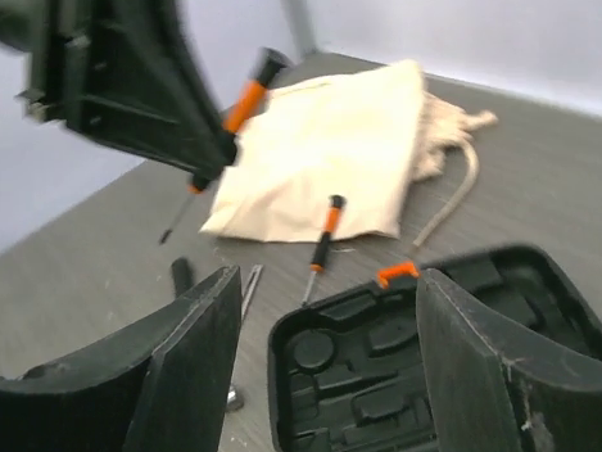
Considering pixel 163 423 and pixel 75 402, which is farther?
pixel 163 423

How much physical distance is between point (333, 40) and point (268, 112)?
0.940 feet

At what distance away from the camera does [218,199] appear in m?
0.62

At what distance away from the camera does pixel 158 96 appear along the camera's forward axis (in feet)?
0.88

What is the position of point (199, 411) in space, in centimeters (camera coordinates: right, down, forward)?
(-2.1, 3.9, 10.7)

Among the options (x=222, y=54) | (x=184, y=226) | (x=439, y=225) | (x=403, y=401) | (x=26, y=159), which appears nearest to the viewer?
(x=403, y=401)

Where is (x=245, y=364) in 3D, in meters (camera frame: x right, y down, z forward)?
(-0.050, 0.126, 0.467)

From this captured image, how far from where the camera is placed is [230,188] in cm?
63.8

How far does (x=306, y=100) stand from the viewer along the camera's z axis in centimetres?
69.9

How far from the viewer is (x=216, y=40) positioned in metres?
0.86

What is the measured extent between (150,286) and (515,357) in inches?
21.73

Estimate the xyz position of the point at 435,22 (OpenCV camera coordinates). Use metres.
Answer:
(0.195, -0.295, 0.712)

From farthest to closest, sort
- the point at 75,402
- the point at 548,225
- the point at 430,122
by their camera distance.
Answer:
the point at 430,122 > the point at 548,225 > the point at 75,402

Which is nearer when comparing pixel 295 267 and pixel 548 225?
pixel 548 225

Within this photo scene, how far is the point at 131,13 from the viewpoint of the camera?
247 millimetres

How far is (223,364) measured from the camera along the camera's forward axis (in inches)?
5.07

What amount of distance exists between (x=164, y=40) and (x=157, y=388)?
0.23 m

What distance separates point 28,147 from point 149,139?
0.58 m

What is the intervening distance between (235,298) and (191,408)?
0.04 meters

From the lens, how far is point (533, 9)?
58.2 cm

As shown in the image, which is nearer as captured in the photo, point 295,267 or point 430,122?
point 295,267

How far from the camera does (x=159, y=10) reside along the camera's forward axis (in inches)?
10.53

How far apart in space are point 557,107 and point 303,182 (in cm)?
33.1
